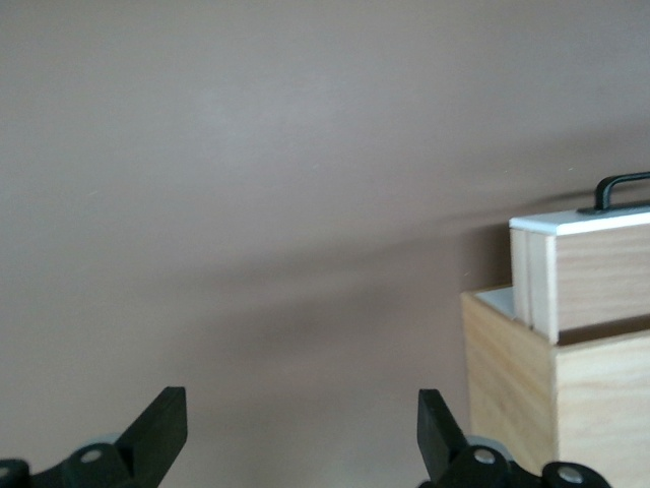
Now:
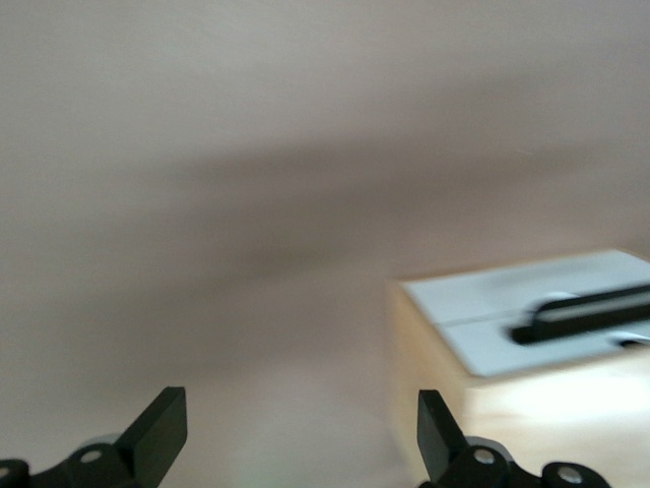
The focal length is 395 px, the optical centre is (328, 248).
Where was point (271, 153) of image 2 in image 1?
[345, 178]
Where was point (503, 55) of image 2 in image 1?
[532, 88]
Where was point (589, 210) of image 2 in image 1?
hidden
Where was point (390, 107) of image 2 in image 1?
[441, 136]
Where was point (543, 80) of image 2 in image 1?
[571, 106]
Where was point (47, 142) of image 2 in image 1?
[172, 178]
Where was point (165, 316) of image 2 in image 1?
[253, 327]
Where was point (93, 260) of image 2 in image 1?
[198, 276]
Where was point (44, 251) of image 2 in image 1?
[160, 268]
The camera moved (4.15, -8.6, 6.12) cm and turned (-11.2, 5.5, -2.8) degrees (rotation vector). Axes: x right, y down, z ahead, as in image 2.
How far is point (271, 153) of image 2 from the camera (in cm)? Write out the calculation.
Same point in image 1: (345, 178)
Lens distortion: small
Without the rotation = (345, 178) rotated by (11.2, -5.5, 2.8) degrees = (312, 94)
Disparity in y = 94 - 153 = -59 px
Pixels from centre = 94 - 248 = -154 px
Depth = (focal length * move down - pixels from centre * move ahead) / disparity = (395 * (-8.6) - (-154) * 6.12) / (-59) = (-3397 - (-942.48)) / (-59) = -2454.52 / (-59) = 41.6 cm
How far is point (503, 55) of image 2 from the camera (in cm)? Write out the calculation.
Same point in image 1: (532, 88)
Lens distortion: small
Without the rotation = (532, 88) rotated by (11.2, -5.5, 2.8) degrees = (514, 10)
Disparity in y = 10 - 55 = -45 px
Pixels from centre = 10 - 248 = -238 px
Depth = (focal length * move down - pixels from centre * move ahead) / disparity = (395 * (-8.6) - (-238) * 6.12) / (-45) = (-3397 - (-1456.56)) / (-45) = -1940.44 / (-45) = 43.1 cm
